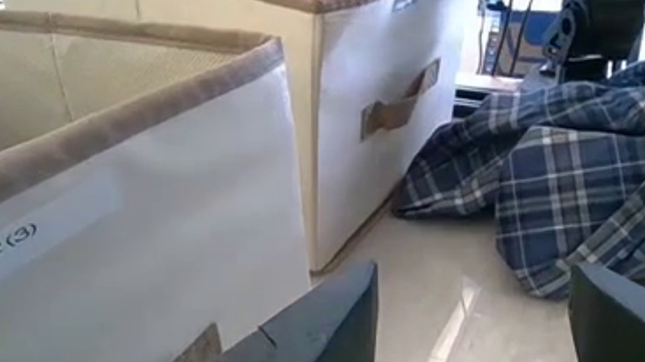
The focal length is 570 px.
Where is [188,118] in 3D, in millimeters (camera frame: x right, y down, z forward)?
(-44, -21, 200)

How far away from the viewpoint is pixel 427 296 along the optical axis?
0.410 meters

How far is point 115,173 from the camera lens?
0.178 meters

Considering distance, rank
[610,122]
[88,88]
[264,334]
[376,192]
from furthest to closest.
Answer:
1. [376,192]
2. [610,122]
3. [88,88]
4. [264,334]

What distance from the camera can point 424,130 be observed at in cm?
56.2

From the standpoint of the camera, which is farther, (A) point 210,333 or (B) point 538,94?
(B) point 538,94

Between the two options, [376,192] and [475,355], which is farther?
[376,192]

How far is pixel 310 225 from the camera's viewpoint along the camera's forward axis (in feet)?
1.367

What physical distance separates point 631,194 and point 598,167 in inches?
1.15

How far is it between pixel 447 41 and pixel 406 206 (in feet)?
0.550

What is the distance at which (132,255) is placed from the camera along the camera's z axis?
192mm

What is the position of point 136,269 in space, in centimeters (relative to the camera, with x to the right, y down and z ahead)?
(-5.9, 2.9, 19.5)

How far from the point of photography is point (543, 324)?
37.1 centimetres

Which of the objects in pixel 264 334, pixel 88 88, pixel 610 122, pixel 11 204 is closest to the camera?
pixel 264 334

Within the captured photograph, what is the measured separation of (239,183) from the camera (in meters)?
0.235

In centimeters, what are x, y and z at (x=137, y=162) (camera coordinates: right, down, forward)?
(-5.5, -0.6, 18.4)

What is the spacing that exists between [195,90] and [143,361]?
96 mm

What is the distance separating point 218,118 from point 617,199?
0.973ft

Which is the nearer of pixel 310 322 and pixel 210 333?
pixel 310 322

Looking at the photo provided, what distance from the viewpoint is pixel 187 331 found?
0.227m

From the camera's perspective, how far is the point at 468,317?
387mm

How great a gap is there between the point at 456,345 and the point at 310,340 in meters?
0.316

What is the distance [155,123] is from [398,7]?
0.913 feet
